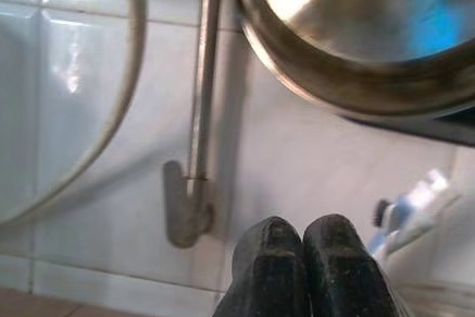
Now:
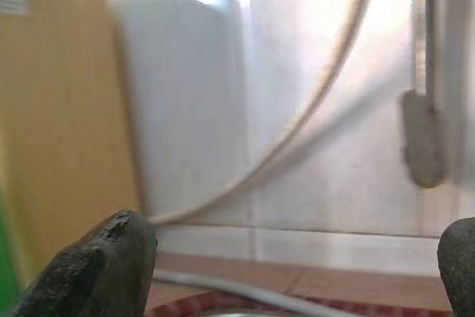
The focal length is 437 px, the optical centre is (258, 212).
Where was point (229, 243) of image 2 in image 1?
[7, 272]
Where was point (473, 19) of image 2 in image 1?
[247, 106]
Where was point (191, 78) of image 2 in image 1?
out of view
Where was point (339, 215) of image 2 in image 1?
[120, 257]
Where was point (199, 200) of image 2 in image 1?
out of view
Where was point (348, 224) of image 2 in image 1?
[127, 267]
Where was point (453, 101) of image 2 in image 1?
[226, 172]
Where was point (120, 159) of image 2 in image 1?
out of view
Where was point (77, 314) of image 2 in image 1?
on the gripper
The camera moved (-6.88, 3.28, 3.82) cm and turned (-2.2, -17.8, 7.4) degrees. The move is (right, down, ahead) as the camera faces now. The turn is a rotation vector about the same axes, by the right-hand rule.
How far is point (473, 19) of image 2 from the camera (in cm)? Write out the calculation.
Match in image 1: (247, 106)
Lens distortion: small
Without the rotation = (247, 106) rotated by (2.2, 17.8, -7.4) degrees = (371, 77)
Parallax in x = 371 - 473 = -102 px
Pixels from centre = 371 - 258 = 113 px
Depth = (focal length * move right - pixels from centre * move ahead) / parallax = (437 * (-6.88) - 113 * 3.82) / (-102) = (-3006.56 - 431.66) / (-102) = -3438.22 / (-102) = 33.7 cm
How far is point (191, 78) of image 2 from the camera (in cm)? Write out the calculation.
Match in image 1: out of view, so can't triangulate
Estimated depth: about 42.3 cm
